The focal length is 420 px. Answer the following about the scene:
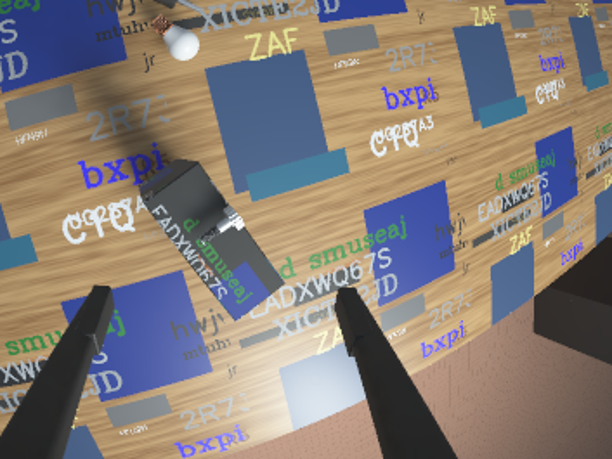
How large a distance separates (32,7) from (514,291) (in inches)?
20.63

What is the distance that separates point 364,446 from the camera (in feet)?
5.30

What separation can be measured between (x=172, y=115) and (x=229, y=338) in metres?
0.17

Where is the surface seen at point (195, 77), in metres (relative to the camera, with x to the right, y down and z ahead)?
(-0.074, -0.103, 0.264)

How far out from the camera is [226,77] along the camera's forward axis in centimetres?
27.3

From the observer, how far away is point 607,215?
52.2cm

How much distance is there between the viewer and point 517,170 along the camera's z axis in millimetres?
410

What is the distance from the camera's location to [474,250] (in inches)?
15.68

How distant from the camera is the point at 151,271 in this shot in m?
0.28

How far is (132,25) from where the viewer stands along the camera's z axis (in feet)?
0.79

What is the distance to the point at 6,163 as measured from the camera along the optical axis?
0.22 meters

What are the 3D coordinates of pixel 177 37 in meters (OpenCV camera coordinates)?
(-0.079, -0.121, 0.237)
